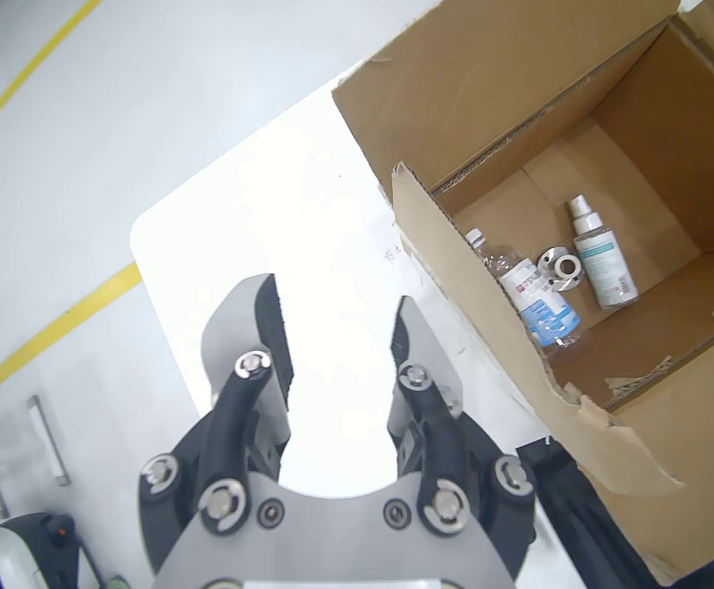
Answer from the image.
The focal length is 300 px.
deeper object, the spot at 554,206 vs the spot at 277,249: the spot at 277,249
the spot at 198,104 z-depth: 1208 mm
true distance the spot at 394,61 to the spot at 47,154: 2086 mm
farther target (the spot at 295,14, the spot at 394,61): the spot at 295,14
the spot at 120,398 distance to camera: 1230 mm
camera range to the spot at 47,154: 1348 mm
